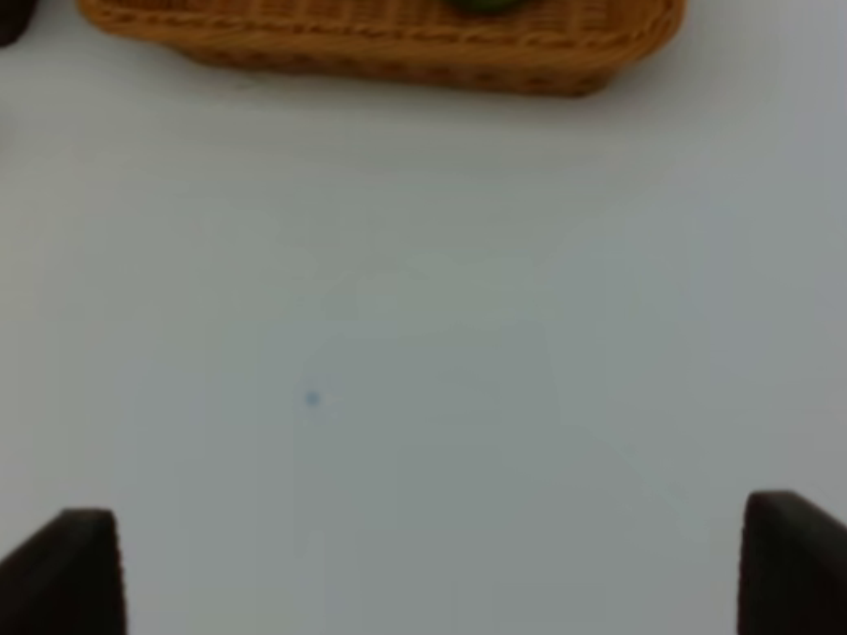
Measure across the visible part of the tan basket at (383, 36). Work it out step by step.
Physical size: about 28.3 cm
Opposite edges: (77, 0), (684, 0)
Size in the image = 684 - 77 = 607 px
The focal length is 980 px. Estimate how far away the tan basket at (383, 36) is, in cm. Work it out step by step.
Depth = focal length * physical size / size in the image = 980 * 28.3 / 607 = 45.7 cm
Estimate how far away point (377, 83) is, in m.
0.519
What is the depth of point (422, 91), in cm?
51.3
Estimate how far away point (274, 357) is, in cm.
45.3
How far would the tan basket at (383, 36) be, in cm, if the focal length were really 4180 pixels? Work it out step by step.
Depth = focal length * physical size / size in the image = 4180 * 28.3 / 607 = 194.9 cm
